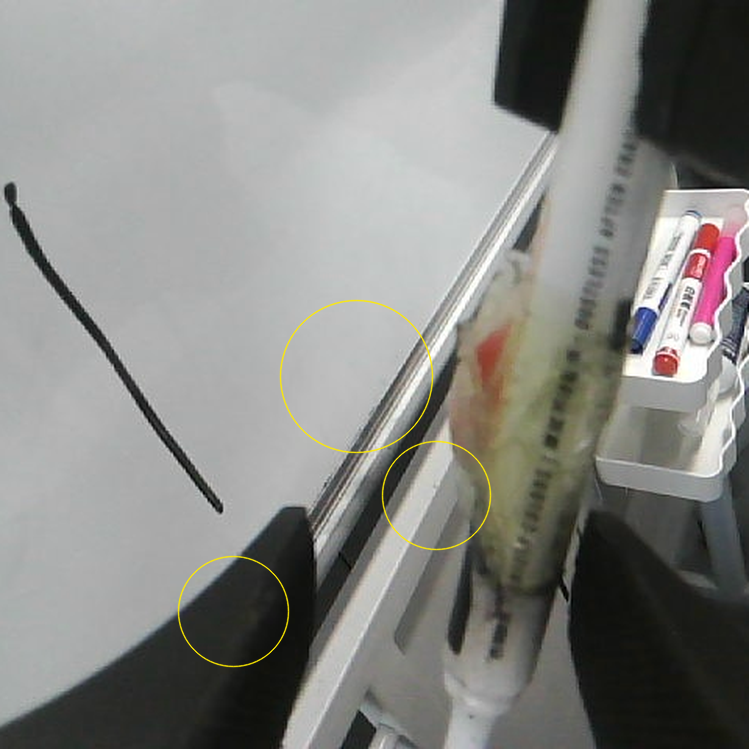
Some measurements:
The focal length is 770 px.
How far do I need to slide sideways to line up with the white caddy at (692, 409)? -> 0.146m to the right
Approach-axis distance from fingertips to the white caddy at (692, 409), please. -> 0.302m
